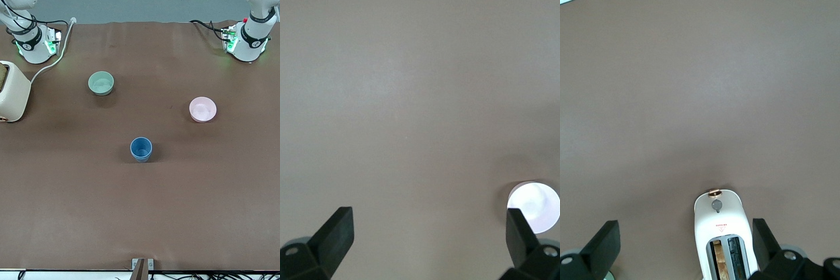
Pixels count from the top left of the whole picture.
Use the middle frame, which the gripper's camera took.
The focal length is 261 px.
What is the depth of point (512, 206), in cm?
60.3
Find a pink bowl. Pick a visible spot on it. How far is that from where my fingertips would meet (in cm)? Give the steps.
Where the fingertips would meet: pixel (429, 223), depth ~ 16.4 cm
Pink bowl: pixel (535, 206), depth ~ 60.7 cm
Ahead = object depth - fingertip depth = 60.7 - 16.4 = 44.3 cm
Right of the fingertips ~ 22.0 cm
Down from the fingertips ~ 12.8 cm
Total distance = sqrt(ahead**2 + right**2 + down**2) = sqrt(44.3**2 + 22.0**2 + 12.8**2) = 51.1 cm
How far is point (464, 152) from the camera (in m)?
0.606
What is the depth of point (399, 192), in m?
0.625
